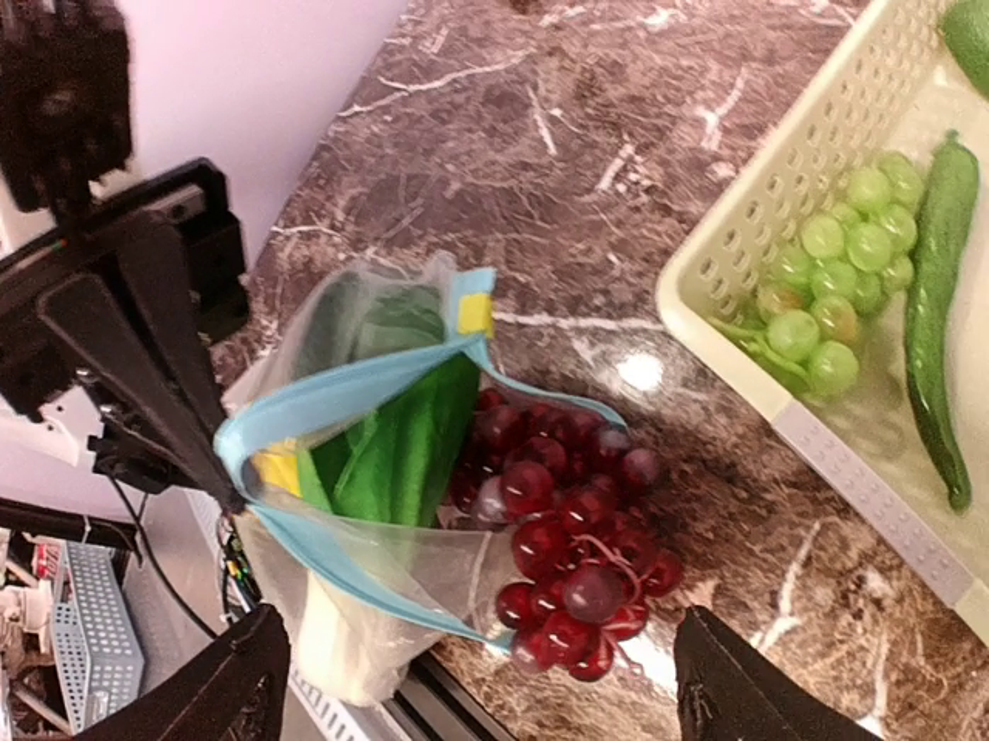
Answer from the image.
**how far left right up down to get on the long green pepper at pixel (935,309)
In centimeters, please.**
right: 18.2 centimetres and up: 4.2 centimetres

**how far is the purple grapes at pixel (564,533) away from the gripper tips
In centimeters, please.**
9.6 centimetres

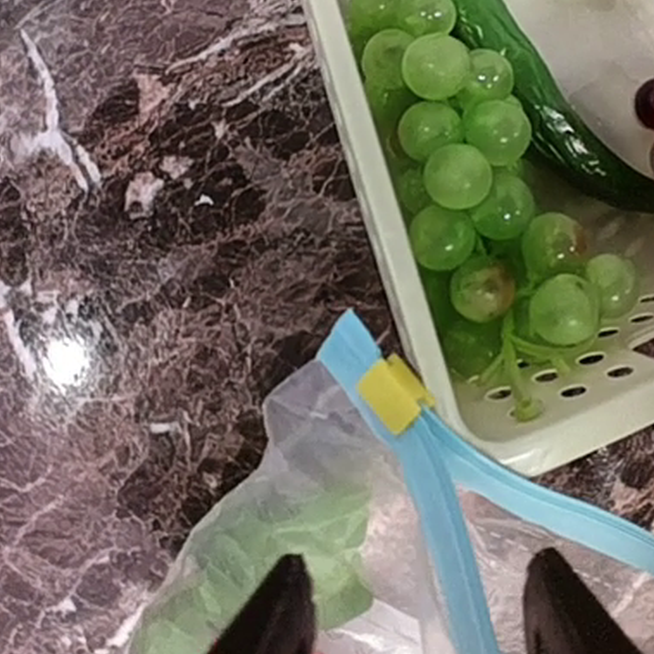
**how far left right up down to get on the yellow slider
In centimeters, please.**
left: 0.5 centimetres and up: 1.5 centimetres

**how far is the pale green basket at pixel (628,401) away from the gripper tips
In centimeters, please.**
7.0 centimetres

